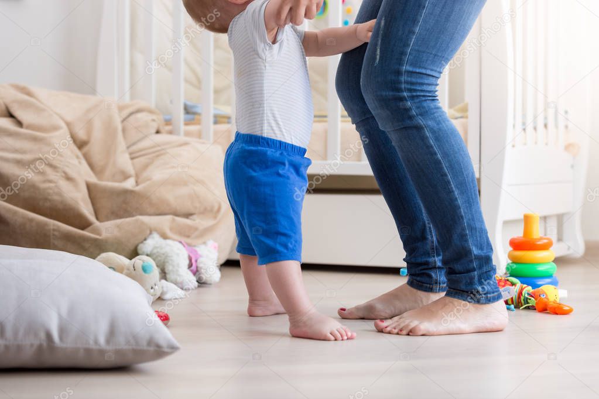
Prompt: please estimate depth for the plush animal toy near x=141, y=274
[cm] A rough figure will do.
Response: That's 215 cm.

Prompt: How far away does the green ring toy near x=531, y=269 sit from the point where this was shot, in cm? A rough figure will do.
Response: Looks like 223 cm.

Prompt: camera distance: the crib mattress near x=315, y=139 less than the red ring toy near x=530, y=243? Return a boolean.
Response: false

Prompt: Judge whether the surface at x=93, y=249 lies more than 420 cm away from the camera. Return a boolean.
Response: false

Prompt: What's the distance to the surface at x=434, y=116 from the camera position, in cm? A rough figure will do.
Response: About 179 cm from the camera.

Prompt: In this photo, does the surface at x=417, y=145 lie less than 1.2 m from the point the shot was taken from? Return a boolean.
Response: false

